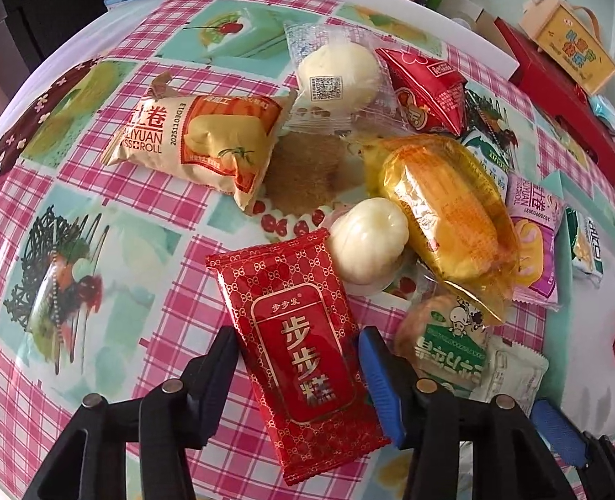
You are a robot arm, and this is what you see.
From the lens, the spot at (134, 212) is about 130 millimetres away.
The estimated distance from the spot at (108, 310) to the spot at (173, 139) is 90 millimetres.
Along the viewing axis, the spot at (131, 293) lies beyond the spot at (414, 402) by 46 millimetres.
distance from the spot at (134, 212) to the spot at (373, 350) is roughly 135 millimetres
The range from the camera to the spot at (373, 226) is 106 millimetres.
